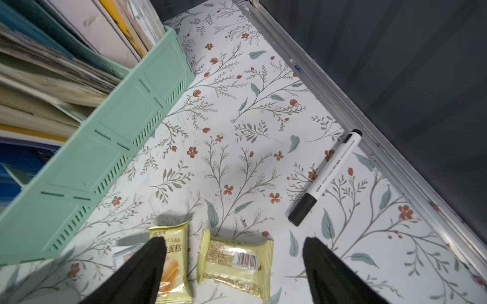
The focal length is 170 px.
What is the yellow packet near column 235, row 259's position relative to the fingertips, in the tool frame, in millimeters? 2 mm to the left, 114 mm down, 65 mm forward.
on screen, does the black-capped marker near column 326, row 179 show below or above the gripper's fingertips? Above.
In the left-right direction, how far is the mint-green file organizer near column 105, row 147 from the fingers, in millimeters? 176 mm to the left.
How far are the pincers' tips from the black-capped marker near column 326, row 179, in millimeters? Roughly 160 mm.
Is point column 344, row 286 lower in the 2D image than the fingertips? Yes.
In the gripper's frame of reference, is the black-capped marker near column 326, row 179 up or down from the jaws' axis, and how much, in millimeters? 37 mm down.
